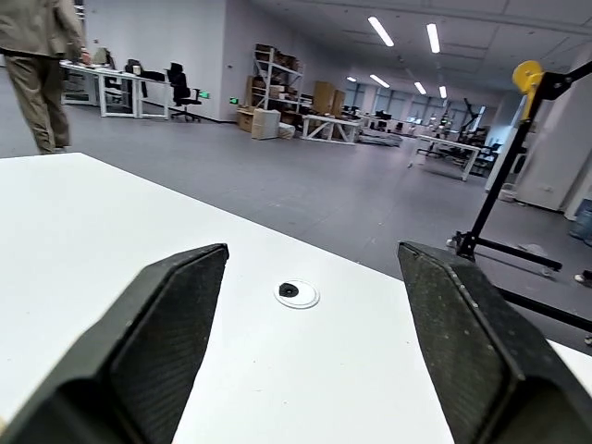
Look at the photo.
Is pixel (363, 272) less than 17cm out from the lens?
nope
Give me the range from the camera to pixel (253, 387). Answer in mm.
234
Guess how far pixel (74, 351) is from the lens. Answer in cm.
5
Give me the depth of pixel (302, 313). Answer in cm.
32
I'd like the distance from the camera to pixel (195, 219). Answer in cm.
49
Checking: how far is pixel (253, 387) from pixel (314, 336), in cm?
8
